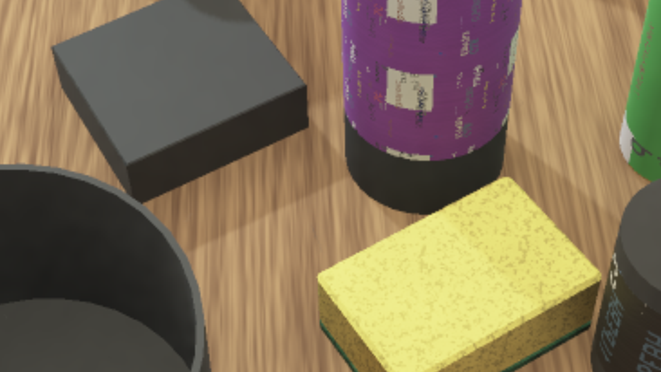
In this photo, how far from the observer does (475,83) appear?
1.888 ft

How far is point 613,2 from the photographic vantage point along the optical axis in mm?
723

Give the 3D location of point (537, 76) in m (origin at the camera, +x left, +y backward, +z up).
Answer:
(-0.103, -0.692, 0.055)

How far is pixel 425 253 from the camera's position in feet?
1.89

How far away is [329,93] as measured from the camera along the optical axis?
68.9 cm

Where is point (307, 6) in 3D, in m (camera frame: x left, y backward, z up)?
(0.012, -0.728, 0.097)

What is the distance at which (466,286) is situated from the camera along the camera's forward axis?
1.859ft

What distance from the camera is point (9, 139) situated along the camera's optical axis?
67.5cm

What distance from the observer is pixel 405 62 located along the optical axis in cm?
56.1

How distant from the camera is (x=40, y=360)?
23.23 inches
